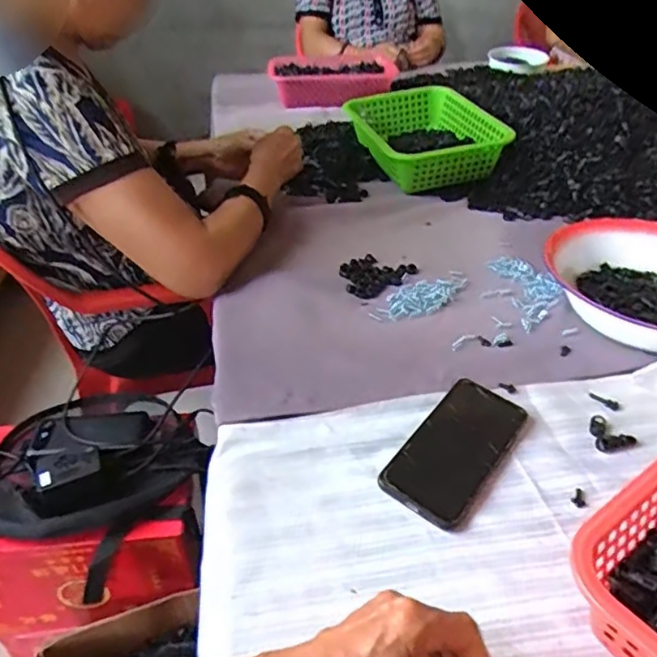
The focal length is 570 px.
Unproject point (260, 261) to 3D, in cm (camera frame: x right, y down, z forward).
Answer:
(-9.4, -9.3, 79.1)

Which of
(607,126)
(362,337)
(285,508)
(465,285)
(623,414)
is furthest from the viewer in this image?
(607,126)

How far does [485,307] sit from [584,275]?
14.0 centimetres

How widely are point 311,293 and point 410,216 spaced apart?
252 millimetres

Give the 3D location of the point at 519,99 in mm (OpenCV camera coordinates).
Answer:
(356, -427, 1063)

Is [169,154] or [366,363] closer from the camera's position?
[366,363]

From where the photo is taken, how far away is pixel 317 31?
1.690 meters

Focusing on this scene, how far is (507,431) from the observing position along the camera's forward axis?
1.732 feet

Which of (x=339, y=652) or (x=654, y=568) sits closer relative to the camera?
(x=339, y=652)

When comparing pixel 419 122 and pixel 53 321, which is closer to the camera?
pixel 53 321

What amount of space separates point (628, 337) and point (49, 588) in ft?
2.486

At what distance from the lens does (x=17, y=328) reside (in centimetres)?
115.6

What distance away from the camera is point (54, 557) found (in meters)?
0.683

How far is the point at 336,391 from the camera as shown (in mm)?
571

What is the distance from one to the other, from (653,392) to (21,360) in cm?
113.0

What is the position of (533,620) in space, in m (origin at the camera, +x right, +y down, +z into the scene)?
(0.145, 0.206, 0.402)

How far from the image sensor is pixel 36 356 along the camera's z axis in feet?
3.904

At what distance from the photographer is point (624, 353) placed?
0.621 m

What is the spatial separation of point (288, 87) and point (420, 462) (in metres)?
1.004

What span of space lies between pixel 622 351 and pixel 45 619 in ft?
2.535

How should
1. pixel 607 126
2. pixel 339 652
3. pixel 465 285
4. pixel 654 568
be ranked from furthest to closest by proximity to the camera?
pixel 607 126 > pixel 465 285 > pixel 654 568 > pixel 339 652

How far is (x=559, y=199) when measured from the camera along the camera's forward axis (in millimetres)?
884

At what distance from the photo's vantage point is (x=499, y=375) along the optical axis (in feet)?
1.943
